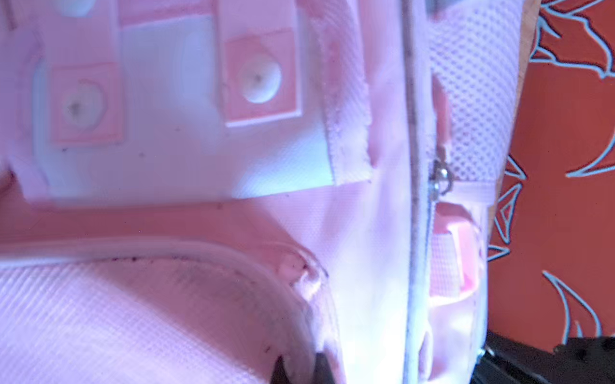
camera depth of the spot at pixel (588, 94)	0.548 meters
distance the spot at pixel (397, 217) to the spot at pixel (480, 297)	0.059 meters
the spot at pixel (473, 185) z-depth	0.115 meters
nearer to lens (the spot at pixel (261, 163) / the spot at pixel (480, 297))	the spot at pixel (261, 163)
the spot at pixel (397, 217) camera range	0.109 meters
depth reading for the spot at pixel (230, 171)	0.099 meters
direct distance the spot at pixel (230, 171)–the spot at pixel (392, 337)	0.079 meters
